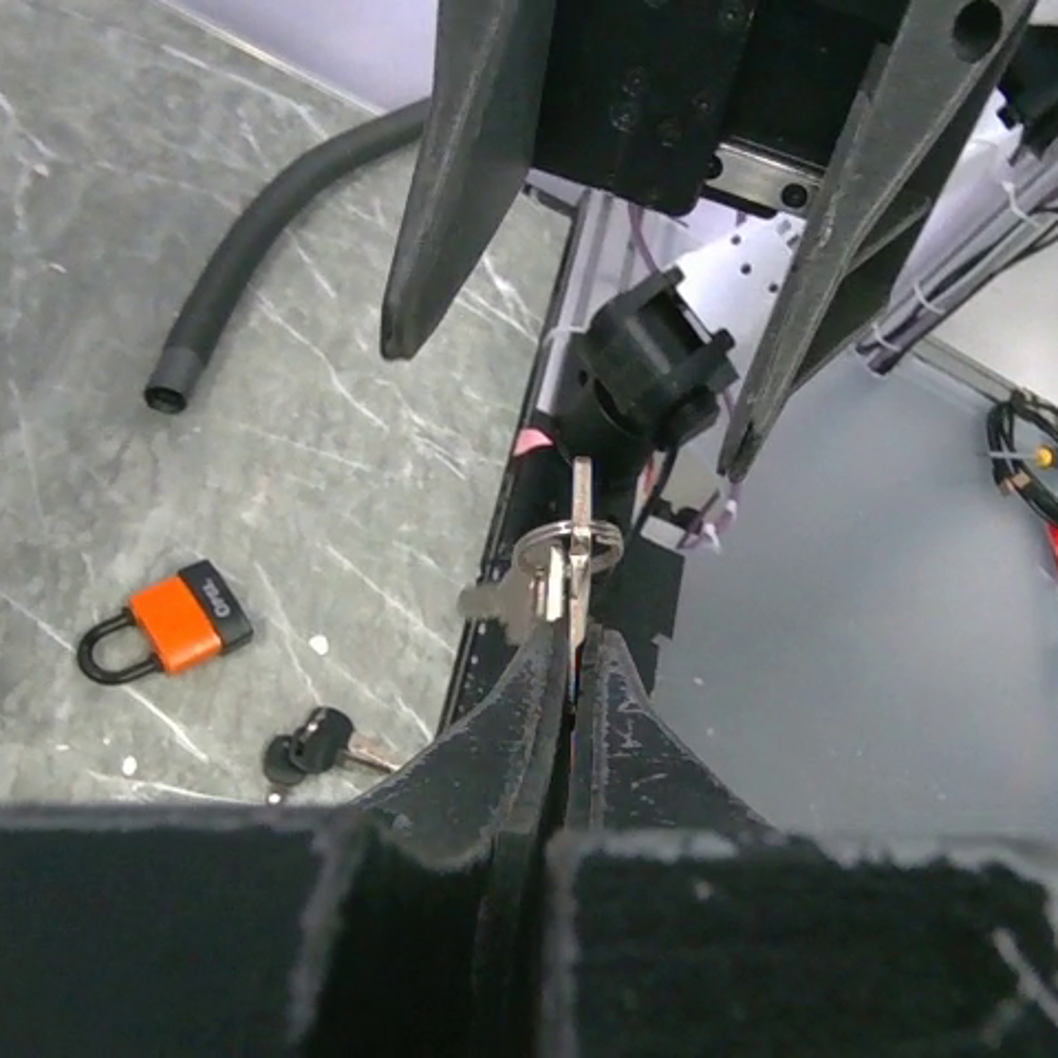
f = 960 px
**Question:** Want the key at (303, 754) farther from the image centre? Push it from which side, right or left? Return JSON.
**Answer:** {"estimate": "right"}

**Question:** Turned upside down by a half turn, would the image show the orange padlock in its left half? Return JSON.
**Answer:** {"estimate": "no"}

